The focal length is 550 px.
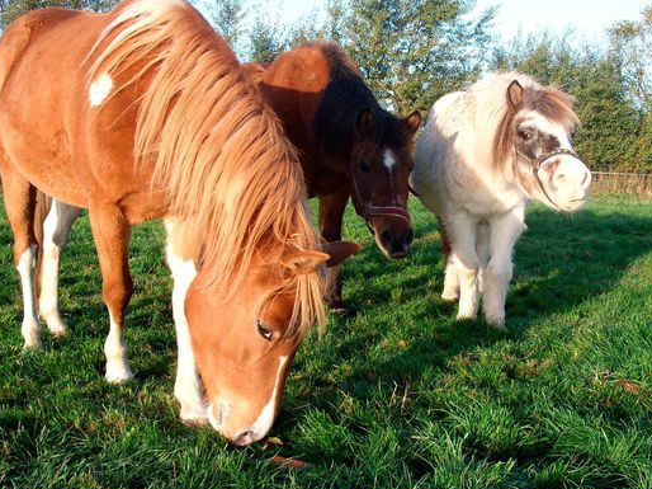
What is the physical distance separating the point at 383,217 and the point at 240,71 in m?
1.87

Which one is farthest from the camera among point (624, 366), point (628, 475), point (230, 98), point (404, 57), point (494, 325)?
point (404, 57)

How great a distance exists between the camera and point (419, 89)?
90.6ft

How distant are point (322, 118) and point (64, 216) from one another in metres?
2.50

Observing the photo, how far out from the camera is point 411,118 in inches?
196

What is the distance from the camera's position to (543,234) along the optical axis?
983 centimetres

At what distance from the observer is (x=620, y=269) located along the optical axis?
7098 mm

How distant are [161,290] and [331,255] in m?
3.55

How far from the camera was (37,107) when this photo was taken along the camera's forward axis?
13.2 ft

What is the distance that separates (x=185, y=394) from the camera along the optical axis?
119 inches

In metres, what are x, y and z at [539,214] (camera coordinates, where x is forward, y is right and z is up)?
(12.16, 4.87, 0.69)

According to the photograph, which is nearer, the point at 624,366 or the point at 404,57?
the point at 624,366

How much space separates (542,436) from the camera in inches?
105

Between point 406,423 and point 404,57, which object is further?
point 404,57

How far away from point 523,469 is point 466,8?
30289mm

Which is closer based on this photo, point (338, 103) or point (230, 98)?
point (230, 98)

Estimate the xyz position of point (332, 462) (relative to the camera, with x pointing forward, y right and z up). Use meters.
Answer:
(2.36, 0.03, -0.94)

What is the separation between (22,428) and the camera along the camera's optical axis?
9.05 feet

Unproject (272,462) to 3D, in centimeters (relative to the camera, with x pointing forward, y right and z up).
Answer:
(243, -23, -96)

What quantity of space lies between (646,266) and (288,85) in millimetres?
5478

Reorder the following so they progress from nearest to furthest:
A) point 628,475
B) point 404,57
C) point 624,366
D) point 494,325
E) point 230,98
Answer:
point 628,475
point 230,98
point 624,366
point 494,325
point 404,57

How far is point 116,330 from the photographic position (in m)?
3.47

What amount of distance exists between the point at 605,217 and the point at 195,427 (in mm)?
11382
